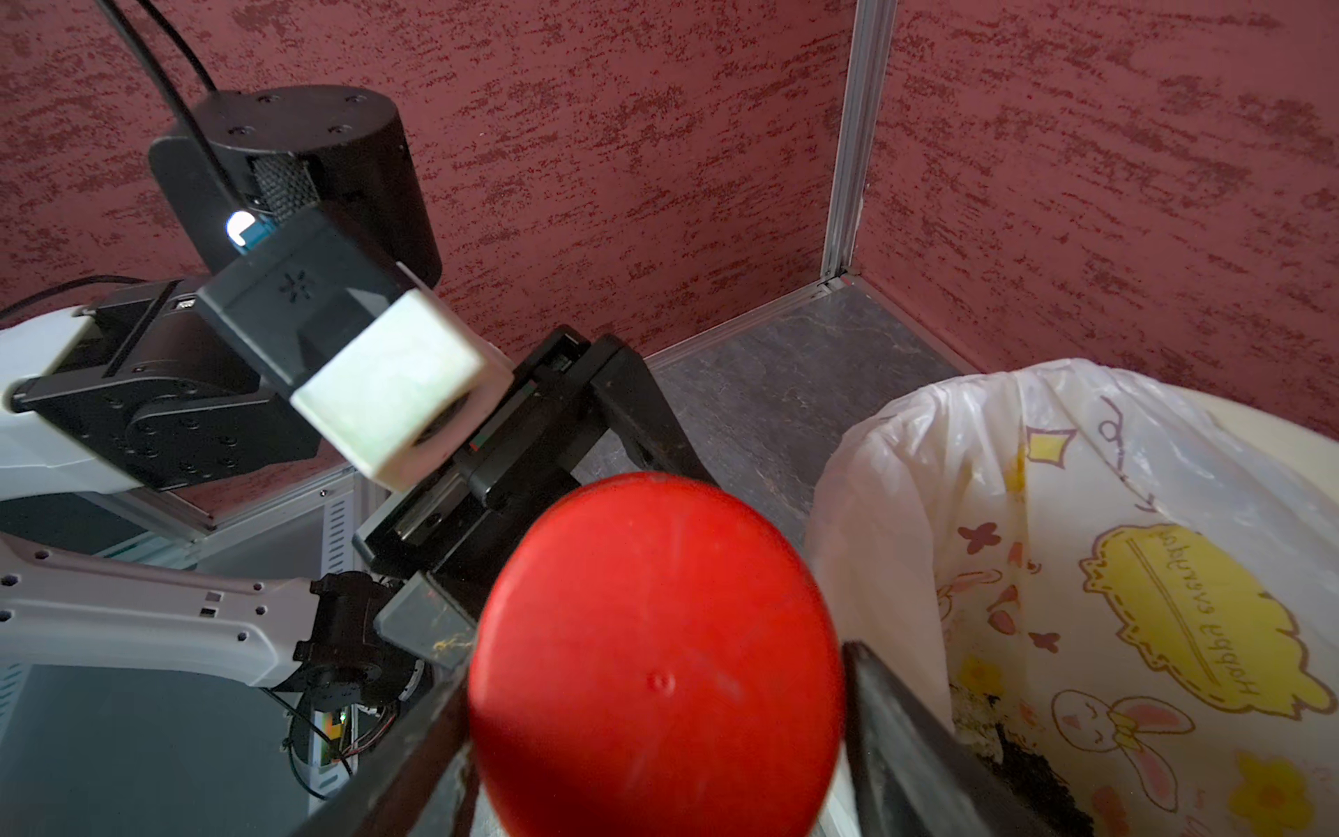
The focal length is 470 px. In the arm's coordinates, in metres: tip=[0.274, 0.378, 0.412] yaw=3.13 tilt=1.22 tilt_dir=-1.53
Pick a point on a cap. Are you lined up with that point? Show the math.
Cap: at (655, 674)
Spot straight below the gripper: (664, 678)
Error right in the picture ≈ 0.001 m
Error up in the picture ≈ -0.005 m
Picture right, in the arm's axes = (cos(yaw), sin(yaw)) = (cos(3.13), sin(3.13)) = (-1.000, 0.012)
Picture up, in the arm's axes = (-sin(yaw), cos(yaw)) = (-0.012, -1.000)
Move = error right · picture right + error up · picture up = 0.001 · (-1.000, 0.012) + (-0.005) · (-0.012, -1.000) = (-0.001, 0.005) m
New position = tip + move = (0.274, 0.378) + (-0.001, 0.005) = (0.273, 0.383) m
Distance to move = √((-0.001)² + 0.005²) = 0.005 m
Lined up (within 0.02 m)? 0.005 < 0.02, so yes
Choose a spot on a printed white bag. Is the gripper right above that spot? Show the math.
Printed white bag: at (1088, 580)
Spot straight below the gripper: (664, 678)
Error right in the picture ≈ 0.209 m
Error up in the picture ≈ 0.084 m
Picture right, in the arm's axes = (cos(yaw), sin(yaw)) = (cos(3.13), sin(3.13)) = (-1.000, 0.012)
Picture up, in the arm's axes = (-sin(yaw), cos(yaw)) = (-0.012, -1.000)
Move = error right · picture right + error up · picture up = 0.209 · (-1.000, 0.012) + 0.084 · (-0.012, -1.000) = (-0.210, -0.081) m
New position = tip + move = (0.274, 0.378) + (-0.210, -0.081) = (0.064, 0.297) m
Distance to move = √((-0.210)² + (-0.081)²) = 0.225 m
Lined up (within 0.02 m)? 0.225 ≥ 0.02, so no
